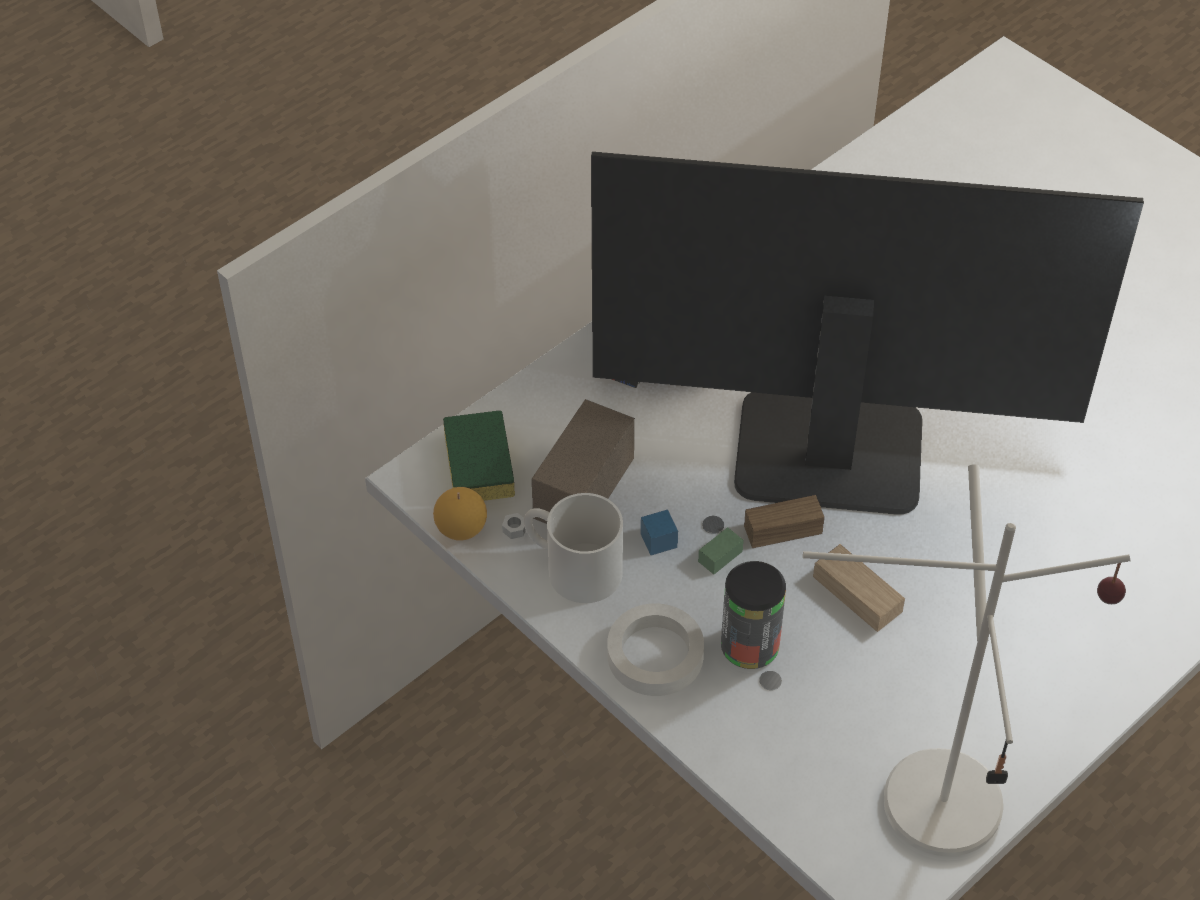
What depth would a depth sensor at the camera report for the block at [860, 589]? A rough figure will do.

240 cm

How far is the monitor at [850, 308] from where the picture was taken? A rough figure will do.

233 cm

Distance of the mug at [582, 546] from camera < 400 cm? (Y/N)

Y

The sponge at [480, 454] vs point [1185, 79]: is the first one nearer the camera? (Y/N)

Y

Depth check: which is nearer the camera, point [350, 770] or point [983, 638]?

point [983, 638]

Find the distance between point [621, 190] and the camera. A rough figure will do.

226 cm

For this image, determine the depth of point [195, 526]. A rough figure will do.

360 cm

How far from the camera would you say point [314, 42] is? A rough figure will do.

439 cm

